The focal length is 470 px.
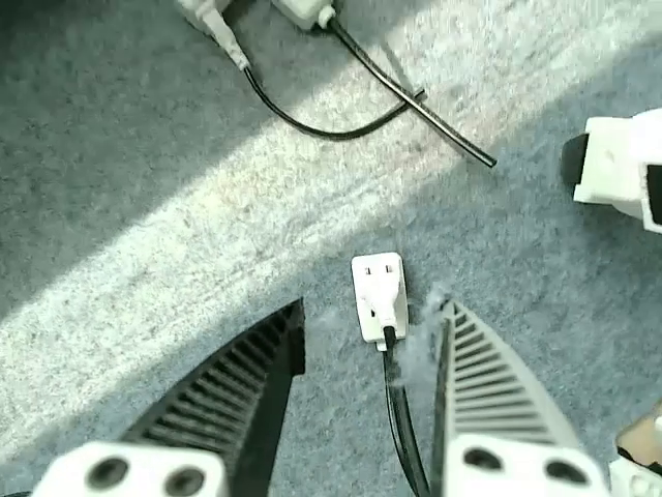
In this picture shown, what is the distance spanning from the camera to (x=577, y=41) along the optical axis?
0.895ft

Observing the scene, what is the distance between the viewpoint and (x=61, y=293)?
11.69 inches

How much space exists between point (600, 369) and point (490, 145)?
14.9cm

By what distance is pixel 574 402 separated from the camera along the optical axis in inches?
11.09

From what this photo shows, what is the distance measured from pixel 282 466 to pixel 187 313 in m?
0.112

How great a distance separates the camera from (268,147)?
0.938 feet

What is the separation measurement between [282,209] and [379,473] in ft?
0.566

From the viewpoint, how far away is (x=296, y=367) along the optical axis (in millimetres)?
126

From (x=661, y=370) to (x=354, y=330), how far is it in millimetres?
184

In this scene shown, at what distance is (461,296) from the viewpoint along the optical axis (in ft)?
0.930

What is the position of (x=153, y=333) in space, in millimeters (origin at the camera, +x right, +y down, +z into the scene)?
(-112, 53, 294)

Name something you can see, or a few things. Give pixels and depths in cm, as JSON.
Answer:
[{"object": "black-corded plug", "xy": [385, 314], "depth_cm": 27.4}, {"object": "white outlet block", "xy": [375, 276], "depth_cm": 27.9}]

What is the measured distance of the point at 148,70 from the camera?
28.7cm

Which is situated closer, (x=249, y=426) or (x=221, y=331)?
(x=249, y=426)

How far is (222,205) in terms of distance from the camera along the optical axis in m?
0.289

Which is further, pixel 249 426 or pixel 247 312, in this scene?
pixel 247 312

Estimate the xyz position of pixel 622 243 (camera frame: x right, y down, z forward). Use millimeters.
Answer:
(172, -3, 278)
